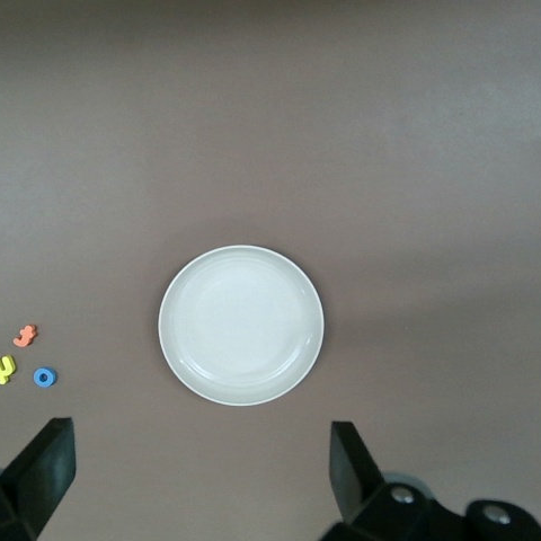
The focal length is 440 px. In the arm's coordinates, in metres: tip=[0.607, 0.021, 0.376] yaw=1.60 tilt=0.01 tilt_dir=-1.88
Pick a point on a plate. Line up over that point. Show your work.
Plate: pixel (240, 312)
Spot straight below the gripper: (226, 287)
Gap right in the picture ≈ 0.016 m
Gap up in the picture ≈ -0.032 m
Picture right, in the arm's axes = (cos(yaw), sin(yaw)) = (cos(1.60), sin(1.60)) = (-0.029, 1.000)
Picture up, in the arm's axes = (-sin(yaw), cos(yaw)) = (-1.000, -0.029)
Move = gap right · picture right + gap up · picture up = 0.016 · (-0.029, 1.000) + (-0.032) · (-1.000, -0.029) = (0.032, 0.017) m
New position = tip + move = (0.607, 0.021) + (0.032, 0.017) = (0.639, 0.038) m
Distance to move = √(0.032² + 0.017²) = 0.036 m
Lined up to begin with (within 0.02 m)? 0.036 ≥ 0.02, so no
